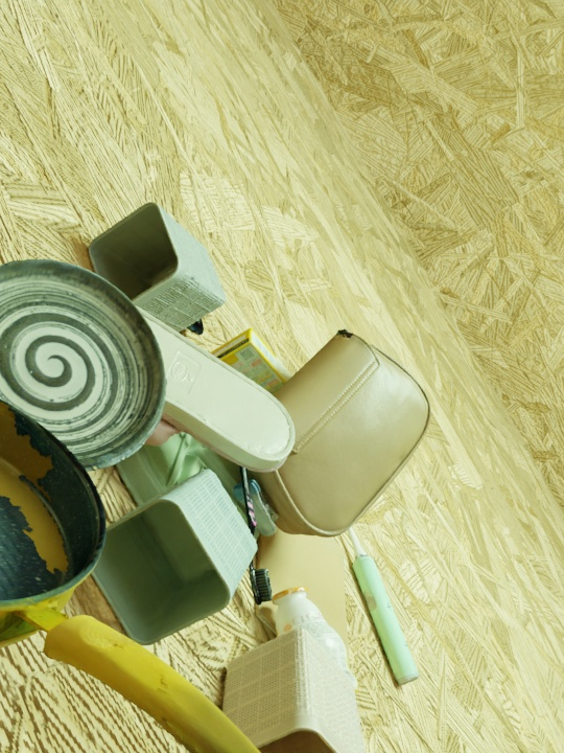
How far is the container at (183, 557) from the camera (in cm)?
73.3
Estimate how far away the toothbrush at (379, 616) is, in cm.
110.1
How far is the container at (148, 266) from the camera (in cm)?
98.3
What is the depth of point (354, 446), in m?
0.91
